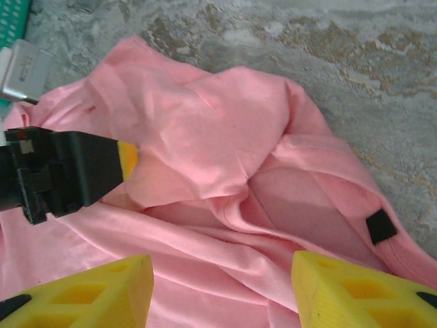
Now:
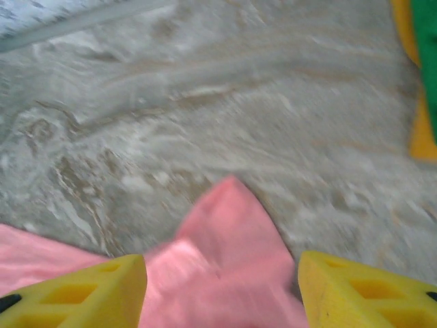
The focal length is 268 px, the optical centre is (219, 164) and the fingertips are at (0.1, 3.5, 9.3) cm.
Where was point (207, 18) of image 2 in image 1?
out of view
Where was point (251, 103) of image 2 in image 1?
out of view
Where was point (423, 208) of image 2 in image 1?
out of view
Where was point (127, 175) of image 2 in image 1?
[230, 30]
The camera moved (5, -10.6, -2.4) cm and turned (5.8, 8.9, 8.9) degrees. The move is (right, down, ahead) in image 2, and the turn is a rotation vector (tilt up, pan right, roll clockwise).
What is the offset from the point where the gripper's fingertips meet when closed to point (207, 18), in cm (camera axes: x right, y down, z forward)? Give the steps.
Same point in image 1: out of view, so can't triangulate
Depth ≈ 26.8 cm
Right of the camera ≈ -1.2 cm
Down from the camera ≈ -14.8 cm
From the fingertips = (right, down, depth) − fingertips = (-1.2, -14.8, 26.8) − (0.1, 3.5, 9.3) = (-1.3, -18.3, 17.5) cm
Would the fingertips close on that exact spot? no
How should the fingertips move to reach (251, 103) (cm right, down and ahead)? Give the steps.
Same point in image 1: out of view, so can't triangulate
Depth ≈ 23.7 cm
Right of the camera = (x − centre x) × depth ÷ focal length = (251 − 219) × 23.7 ÷ 268 = 2.8 cm
Down from the camera = (y − centre y) × depth ÷ focal length = (103 − 164) × 23.7 ÷ 268 = -5.4 cm
From the fingertips = (right, down, depth) − fingertips = (2.8, -5.4, 23.7) − (0.1, 3.5, 9.3) = (2.7, -8.9, 14.4) cm
Would the fingertips close on that exact spot? no
